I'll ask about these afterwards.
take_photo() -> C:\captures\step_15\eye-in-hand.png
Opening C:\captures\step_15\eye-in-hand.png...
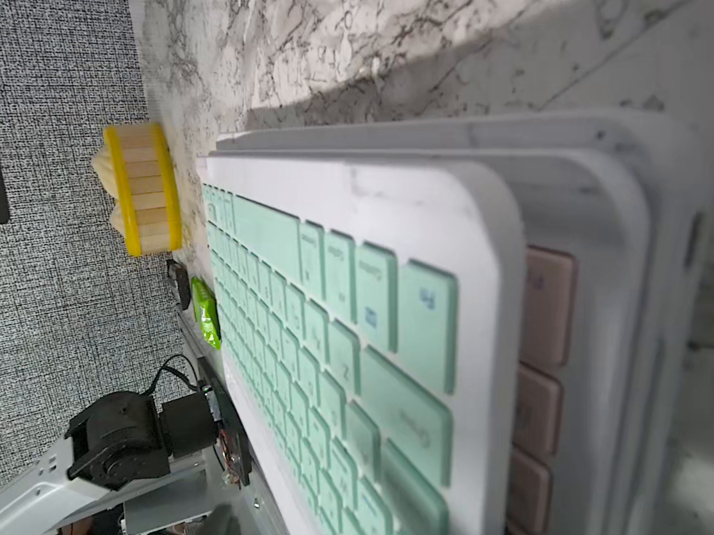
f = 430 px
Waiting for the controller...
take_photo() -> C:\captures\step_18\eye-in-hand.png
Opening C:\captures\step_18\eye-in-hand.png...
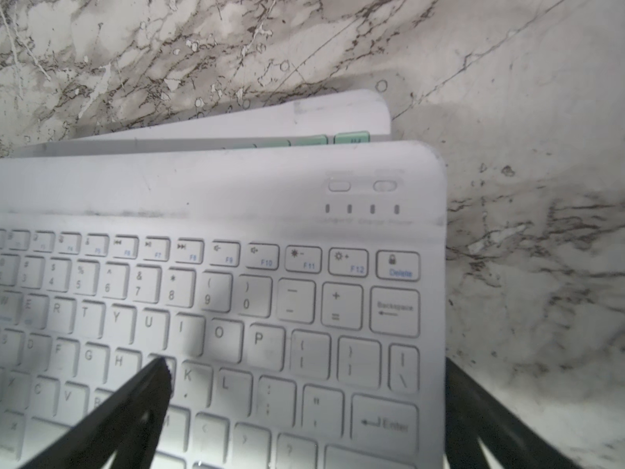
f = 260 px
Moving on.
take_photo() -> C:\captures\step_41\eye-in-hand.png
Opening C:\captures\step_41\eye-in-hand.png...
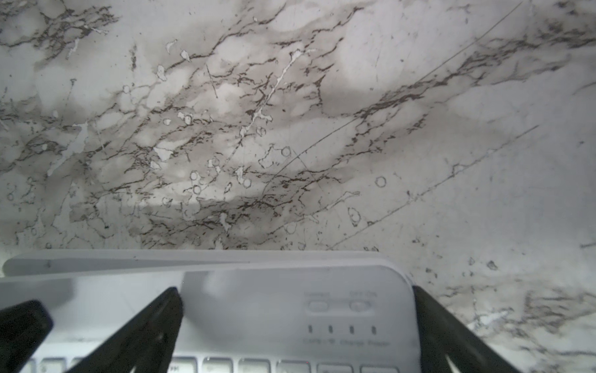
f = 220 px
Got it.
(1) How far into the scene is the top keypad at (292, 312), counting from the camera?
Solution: 8.7 cm.
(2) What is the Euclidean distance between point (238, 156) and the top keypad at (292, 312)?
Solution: 8.7 cm.
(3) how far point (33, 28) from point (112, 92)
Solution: 8.4 cm.
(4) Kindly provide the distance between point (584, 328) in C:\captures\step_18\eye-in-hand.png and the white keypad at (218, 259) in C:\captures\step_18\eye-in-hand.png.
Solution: 15.4 cm.
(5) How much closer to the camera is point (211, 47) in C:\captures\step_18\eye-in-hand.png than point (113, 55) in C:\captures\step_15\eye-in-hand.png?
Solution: 51.5 cm.
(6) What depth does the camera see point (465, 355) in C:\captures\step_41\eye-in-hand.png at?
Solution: 6.6 cm.
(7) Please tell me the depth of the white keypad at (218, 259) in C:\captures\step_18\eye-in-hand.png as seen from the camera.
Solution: 10.8 cm.
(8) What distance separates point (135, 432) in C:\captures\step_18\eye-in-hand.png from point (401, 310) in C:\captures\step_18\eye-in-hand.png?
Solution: 9.2 cm.
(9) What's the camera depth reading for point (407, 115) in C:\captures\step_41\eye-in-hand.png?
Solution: 11.9 cm.
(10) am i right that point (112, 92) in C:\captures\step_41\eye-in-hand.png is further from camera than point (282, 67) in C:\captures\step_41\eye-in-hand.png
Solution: Yes.
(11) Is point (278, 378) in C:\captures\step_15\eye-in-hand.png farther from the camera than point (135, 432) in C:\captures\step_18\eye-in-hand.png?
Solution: Yes.
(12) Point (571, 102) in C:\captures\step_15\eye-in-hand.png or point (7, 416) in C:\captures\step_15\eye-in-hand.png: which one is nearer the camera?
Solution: Point (571, 102) in C:\captures\step_15\eye-in-hand.png.
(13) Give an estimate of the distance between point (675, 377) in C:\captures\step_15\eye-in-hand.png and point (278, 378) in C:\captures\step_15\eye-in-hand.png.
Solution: 11.8 cm.
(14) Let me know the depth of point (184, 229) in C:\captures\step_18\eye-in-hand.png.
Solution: 11.3 cm.
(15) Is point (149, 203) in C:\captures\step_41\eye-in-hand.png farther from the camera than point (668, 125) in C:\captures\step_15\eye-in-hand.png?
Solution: Yes.
